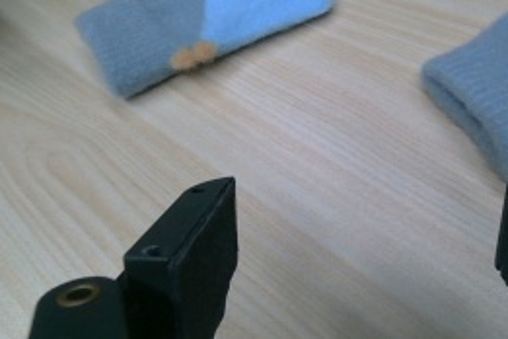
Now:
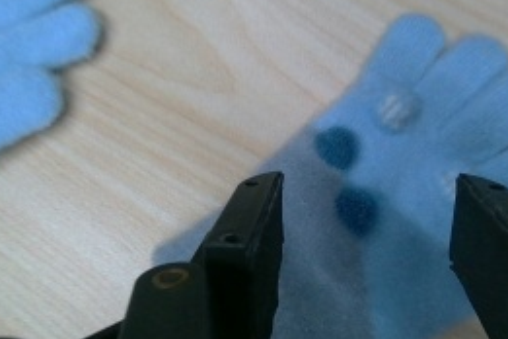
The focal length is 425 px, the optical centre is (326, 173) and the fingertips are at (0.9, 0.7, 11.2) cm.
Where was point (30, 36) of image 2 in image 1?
out of view
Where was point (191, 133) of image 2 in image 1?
[428, 19]
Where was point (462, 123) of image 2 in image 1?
out of view
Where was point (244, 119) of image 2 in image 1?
[467, 10]
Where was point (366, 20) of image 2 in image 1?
out of view
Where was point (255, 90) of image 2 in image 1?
out of view
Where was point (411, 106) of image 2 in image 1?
out of view
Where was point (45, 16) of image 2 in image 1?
out of view
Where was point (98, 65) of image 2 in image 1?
out of view
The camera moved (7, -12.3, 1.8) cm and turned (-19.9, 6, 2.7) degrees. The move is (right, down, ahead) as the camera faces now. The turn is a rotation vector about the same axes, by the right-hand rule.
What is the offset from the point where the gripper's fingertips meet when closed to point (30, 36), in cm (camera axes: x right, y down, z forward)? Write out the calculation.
Match in image 1: out of view, so can't triangulate
Estimated depth: about 14.9 cm
Right of the camera: about -10.5 cm
Down from the camera: about -4.9 cm
From the fingertips = (right, down, depth) - fingertips = (-10.5, -4.9, 14.9) - (0.9, 0.7, 11.2) = (-11.4, -5.6, 3.7) cm
Between the fingers? no
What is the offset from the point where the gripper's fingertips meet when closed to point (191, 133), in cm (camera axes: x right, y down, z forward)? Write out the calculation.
Match in image 1: (428, 19)
Lens distortion: small
With the camera's turn undone = (428, 19) rotated by (19.9, -6, -2.7) degrees = (386, -180)
Disparity in y = -180 - 133 = -313 px
Pixels from centre = -180 - 173 = -353 px
Depth = (focal length * move down - pixels from centre * move ahead) / disparity = (425 * (-12.3) - (-353) * 1.8) / (-313) = (-5227.5 - (-635.4)) / (-313) = -4592.1 / (-313) = 14.7 cm
Right of the camera = (x - centre x) * depth / focal length = (191 - 326) * 14.7 / 425 = -4.7 cm
Down from the camera = (y - centre y) * depth / focal length = (133 - 173) * 14.7 / 425 = -1.4 cm
From the fingertips = (right, down, depth) - fingertips = (-4.7, -1.4, 14.7) - (0.9, 0.7, 11.2) = (-5.6, -2.1, 3.5) cm
Between the fingers? no
